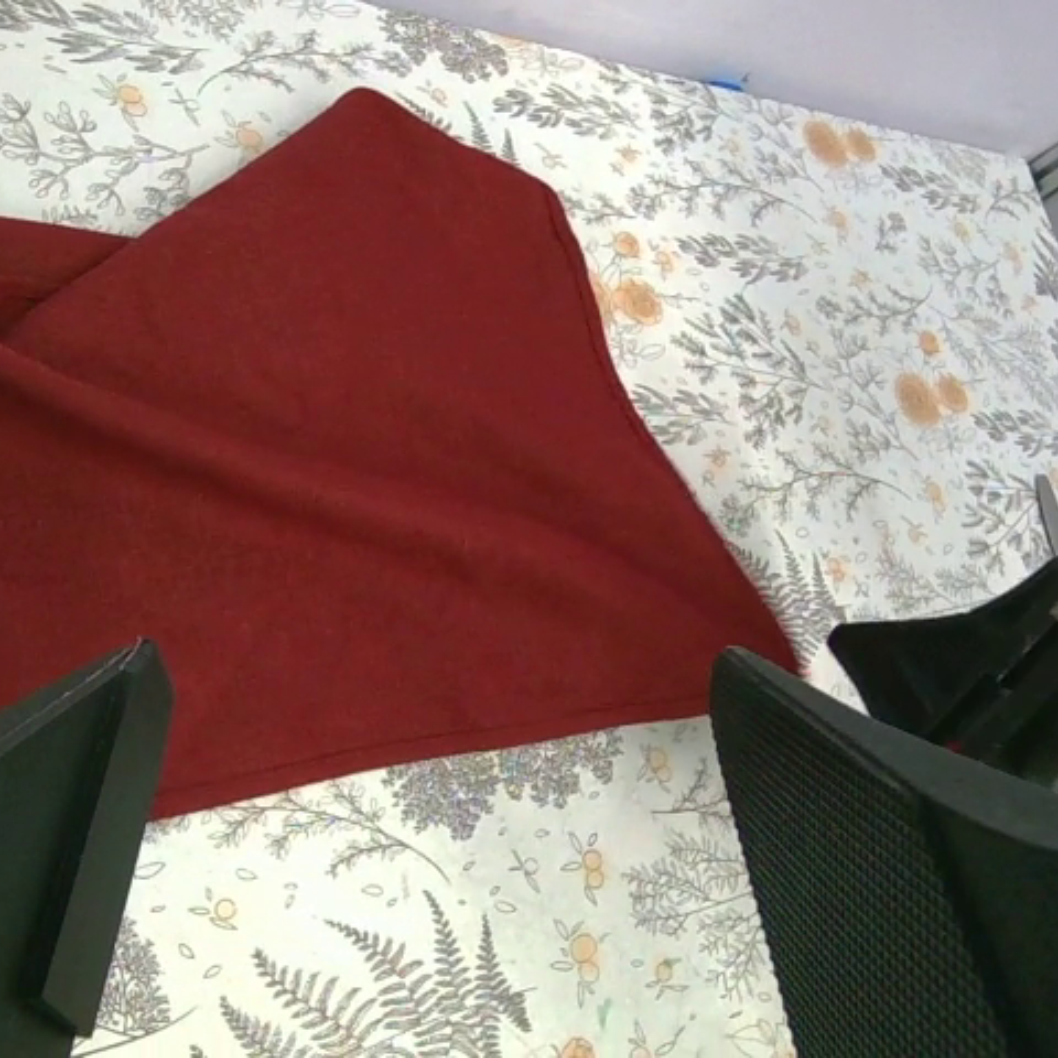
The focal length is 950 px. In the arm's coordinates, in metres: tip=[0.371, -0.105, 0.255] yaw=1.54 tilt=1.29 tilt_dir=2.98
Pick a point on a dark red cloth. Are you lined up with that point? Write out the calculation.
Dark red cloth: at (250, 435)
Going straight down, the gripper lands at: (168, 810)
Gap right in the image ≈ 0.015 m
Gap up in the image ≈ 0.157 m
Image right, in the arm's axes = (cos(yaw), sin(yaw)) = (cos(1.54), sin(1.54)) = (0.031, 1.000)
Image up, in the arm's axes = (-sin(yaw), cos(yaw)) = (-1.000, 0.031)
Move = gap right × image right + gap up × image up = 0.015 × (0.031, 1.000) + 0.157 × (-1.000, 0.031) = (-0.157, 0.020) m
Target = tip + move = (0.371, -0.105) + (-0.157, 0.020) = (0.214, -0.085) m
Length of the move = √((-0.157)² + 0.020²) = 0.158 m
Lined up (within 0.02 m)? 0.158 ≥ 0.02, so no
